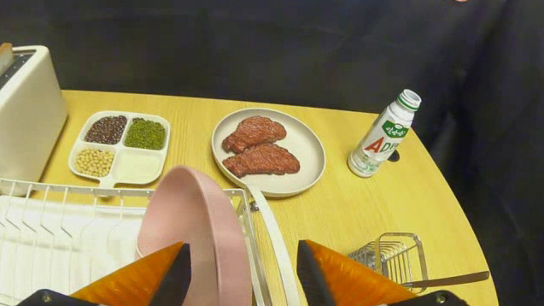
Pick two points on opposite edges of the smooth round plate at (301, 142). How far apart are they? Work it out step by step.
Physical size ≈ 20.6 cm
Edge pixels: (214, 132), (323, 172)
Size in pixels = sqrt((323 - 214)^2 + (172 - 132)^2) = 116 px
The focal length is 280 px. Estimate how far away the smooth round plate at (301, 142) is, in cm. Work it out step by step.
Distance = focal length * physical size / size in pixels = 280 * 20.6 / 116 = 49.7 cm
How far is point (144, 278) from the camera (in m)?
0.099
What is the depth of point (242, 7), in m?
0.477
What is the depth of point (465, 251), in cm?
37.3
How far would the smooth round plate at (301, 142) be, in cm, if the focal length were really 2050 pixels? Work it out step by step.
Distance = focal length * physical size / size in pixels = 2050 * 20.6 / 116 = 364.1 cm
